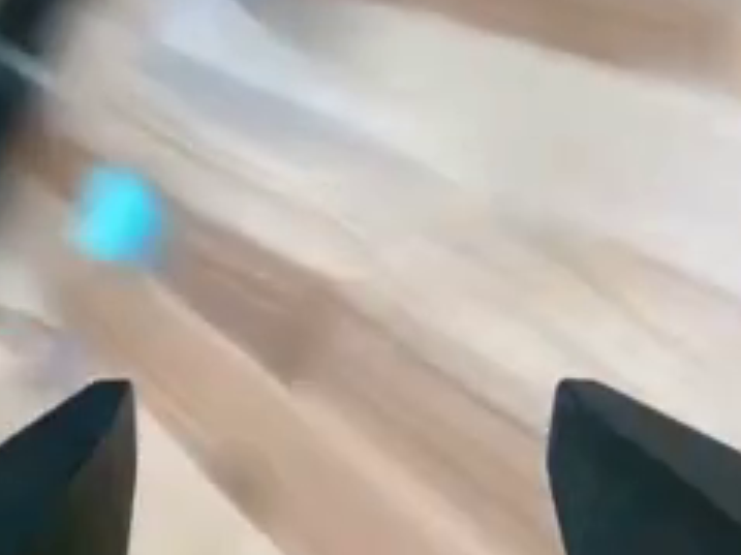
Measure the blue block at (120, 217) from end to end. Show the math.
Actual size ≈ 3.9 cm
Edge pixels: (115, 263), (126, 171)
Apparent size = √((126 - 115)² + (263 - 171)²) = 93 px
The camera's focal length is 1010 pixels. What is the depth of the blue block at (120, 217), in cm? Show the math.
Depth = focal length · actual size / apparent size = 1010 · 3.9 / 93 = 42.4 cm
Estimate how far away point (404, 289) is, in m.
0.315
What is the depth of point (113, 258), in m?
0.440
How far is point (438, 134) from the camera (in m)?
0.324
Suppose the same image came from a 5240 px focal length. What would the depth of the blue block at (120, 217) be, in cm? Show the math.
Depth = focal length · actual size / apparent size = 5240 · 3.9 / 93 = 219.7 cm
